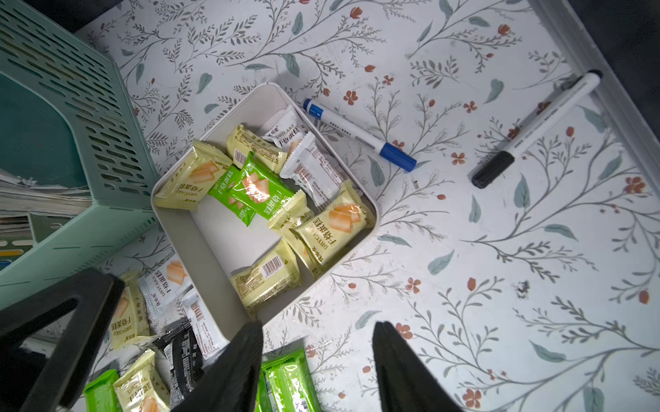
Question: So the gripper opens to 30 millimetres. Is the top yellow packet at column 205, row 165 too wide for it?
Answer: yes

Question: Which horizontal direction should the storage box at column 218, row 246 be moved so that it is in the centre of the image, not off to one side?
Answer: right

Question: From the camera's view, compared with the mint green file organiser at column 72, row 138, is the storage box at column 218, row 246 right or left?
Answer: right

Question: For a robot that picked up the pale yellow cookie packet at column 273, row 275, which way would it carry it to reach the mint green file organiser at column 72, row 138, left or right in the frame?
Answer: left

